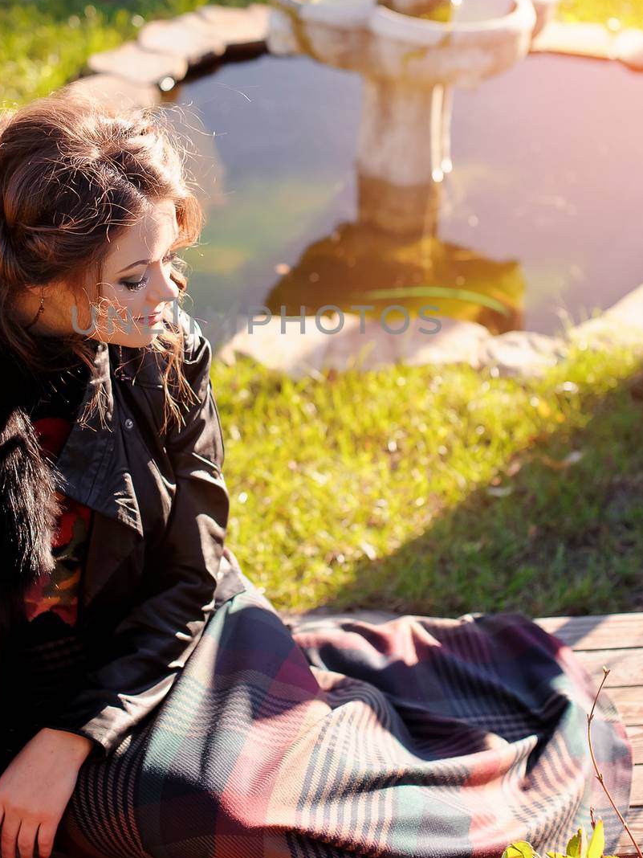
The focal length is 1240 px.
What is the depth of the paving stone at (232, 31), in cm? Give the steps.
Edge pixels: (195, 12), (268, 10)
Real size ≈ 29.9 cm
Size in pixels = √((268 − 195)² + (12 − 10)²) = 73 px
Depth = focal length × real size / size in pixels = 1240 × 29.9 / 73 = 507.9 cm
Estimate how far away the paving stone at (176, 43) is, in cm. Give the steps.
Edge pixels: (146, 24), (222, 54)
Real size ≈ 32.3 cm
Size in pixels = √((222 − 146)² + (54 − 24)²) = 82 px
Depth = focal length × real size / size in pixels = 1240 × 32.3 / 82 = 488.4 cm
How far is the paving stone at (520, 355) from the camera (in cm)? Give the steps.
Edge pixels: (485, 345), (564, 355)
Real size ≈ 22.5 cm
Size in pixels = √((564 − 485)² + (355 − 345)²) = 80 px
Depth = focal length × real size / size in pixels = 1240 × 22.5 / 80 = 348.8 cm
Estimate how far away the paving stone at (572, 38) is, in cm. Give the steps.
Edge pixels: (535, 37), (613, 44)
Real size ≈ 30.2 cm
Size in pixels = √((613 − 535)² + (44 − 37)²) = 78 px
Depth = focal length × real size / size in pixels = 1240 × 30.2 / 78 = 480.1 cm
